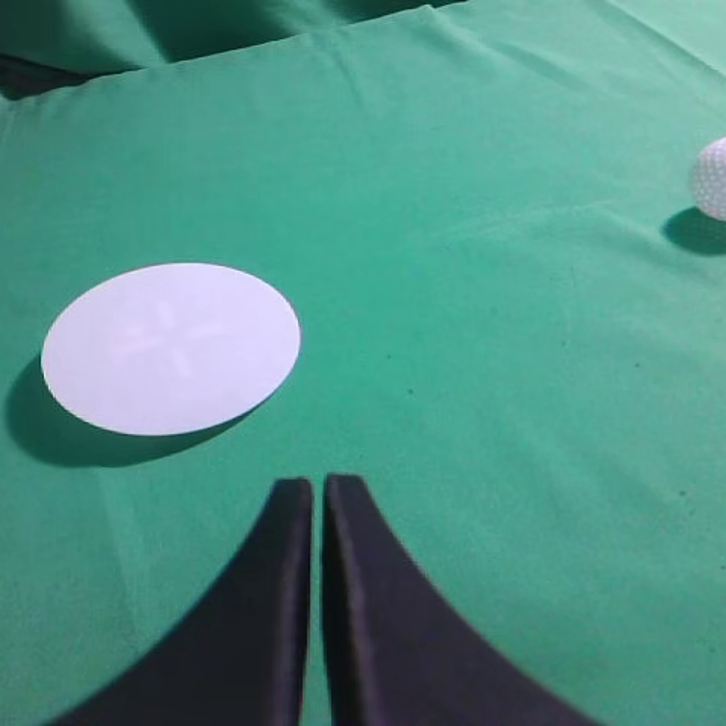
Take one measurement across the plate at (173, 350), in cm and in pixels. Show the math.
Actual size ~ 9.9 cm
Edges: (43, 349), (300, 349)
Size in pixels = 300 - 43 = 257 px
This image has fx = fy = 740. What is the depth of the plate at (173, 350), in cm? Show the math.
Distance from the camera = focal length * actual size / size in pixels = 740 * 9.9 / 257 = 28.5 cm
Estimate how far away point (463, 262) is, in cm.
30.9
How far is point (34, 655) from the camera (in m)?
0.210
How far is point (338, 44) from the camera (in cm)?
47.8
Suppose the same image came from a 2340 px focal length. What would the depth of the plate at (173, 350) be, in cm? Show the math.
Distance from the camera = focal length * actual size / size in pixels = 2340 * 9.9 / 257 = 90.1 cm
